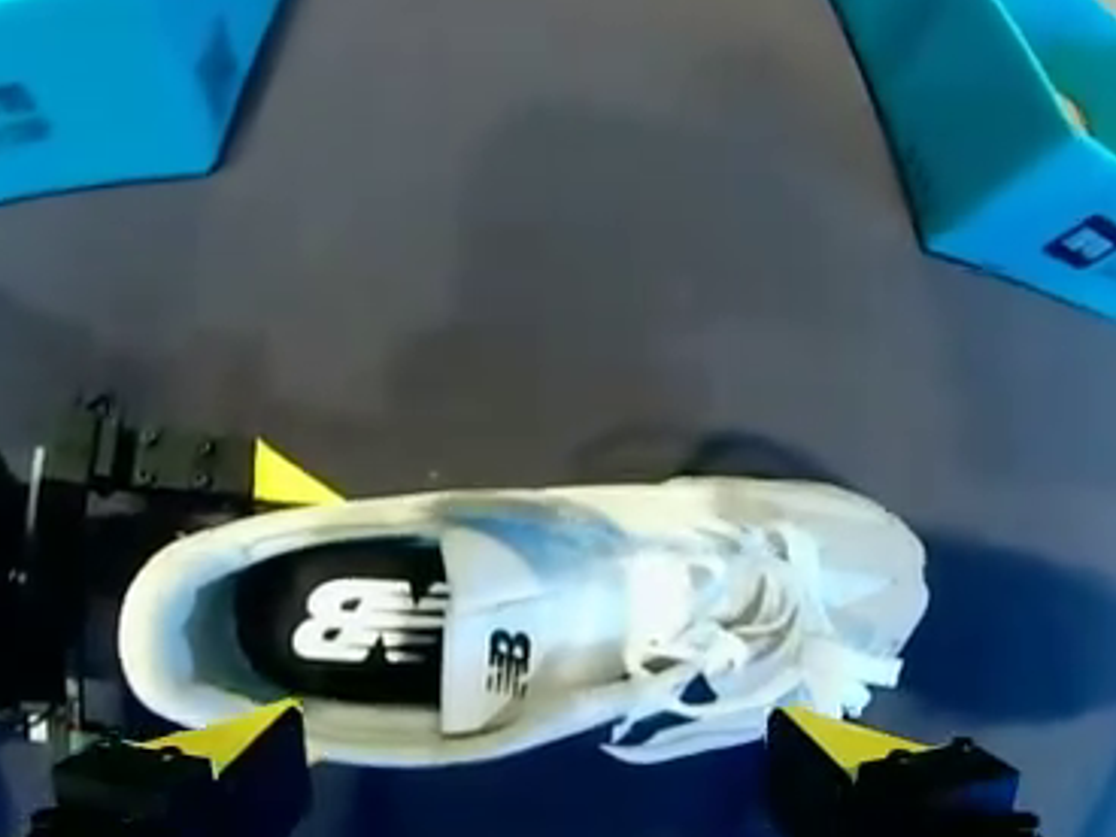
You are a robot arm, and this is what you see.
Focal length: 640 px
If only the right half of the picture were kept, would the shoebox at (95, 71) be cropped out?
yes
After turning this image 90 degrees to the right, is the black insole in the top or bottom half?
top
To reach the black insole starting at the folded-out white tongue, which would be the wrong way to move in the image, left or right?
right
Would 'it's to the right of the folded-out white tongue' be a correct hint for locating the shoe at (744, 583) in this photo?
yes
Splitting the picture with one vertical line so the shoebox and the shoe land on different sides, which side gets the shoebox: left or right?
left
